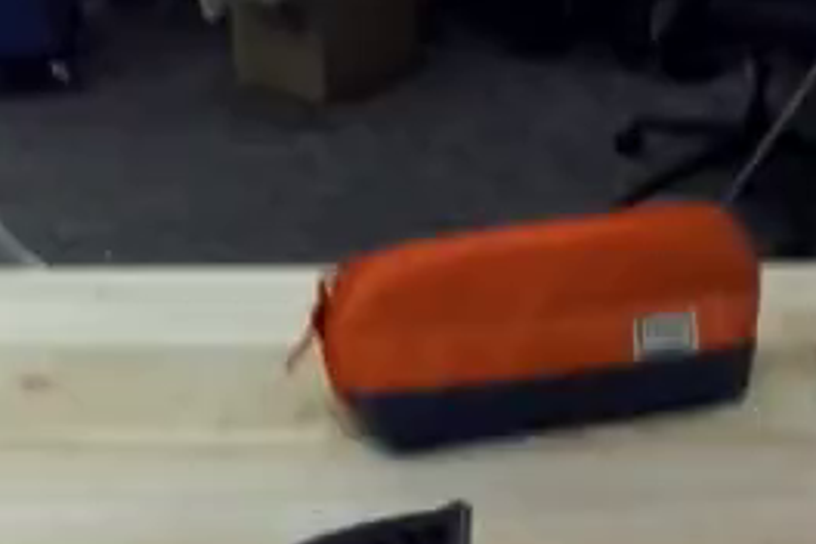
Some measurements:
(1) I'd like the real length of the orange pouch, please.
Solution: 9.1 inches
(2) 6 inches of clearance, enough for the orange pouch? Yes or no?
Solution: yes
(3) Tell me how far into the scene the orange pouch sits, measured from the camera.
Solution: 22.4 inches
